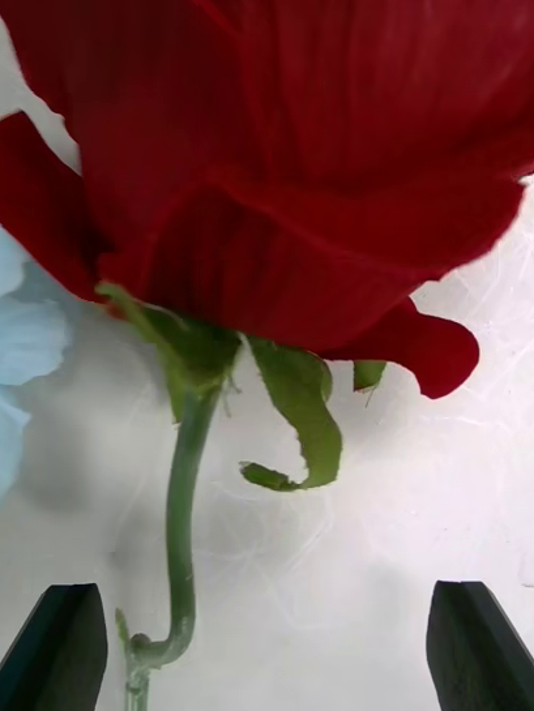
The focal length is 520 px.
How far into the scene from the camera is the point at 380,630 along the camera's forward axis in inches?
5.60

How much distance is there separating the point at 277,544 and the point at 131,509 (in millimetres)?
37

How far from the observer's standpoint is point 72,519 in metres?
0.117

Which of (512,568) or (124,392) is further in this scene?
(512,568)

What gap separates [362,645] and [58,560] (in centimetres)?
8.5

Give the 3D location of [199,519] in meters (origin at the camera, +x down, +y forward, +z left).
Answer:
(0.039, 0.123, 0.016)

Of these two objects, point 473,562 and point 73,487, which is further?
point 473,562

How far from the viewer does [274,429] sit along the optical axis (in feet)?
0.394

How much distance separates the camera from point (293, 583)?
13.3cm

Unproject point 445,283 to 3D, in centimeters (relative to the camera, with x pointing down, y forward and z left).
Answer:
(-1.7, 11.8, -4.1)

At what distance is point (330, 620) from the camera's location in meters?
0.138

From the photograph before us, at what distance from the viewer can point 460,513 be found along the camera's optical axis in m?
0.136

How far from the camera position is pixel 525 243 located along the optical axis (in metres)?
0.119

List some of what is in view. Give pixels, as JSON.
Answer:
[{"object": "red flowers", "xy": [300, 123]}]

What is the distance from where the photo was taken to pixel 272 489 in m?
0.124

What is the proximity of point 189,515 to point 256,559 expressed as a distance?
0.072 feet

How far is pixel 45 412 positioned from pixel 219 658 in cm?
8.0

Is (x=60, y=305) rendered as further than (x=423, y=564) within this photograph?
No
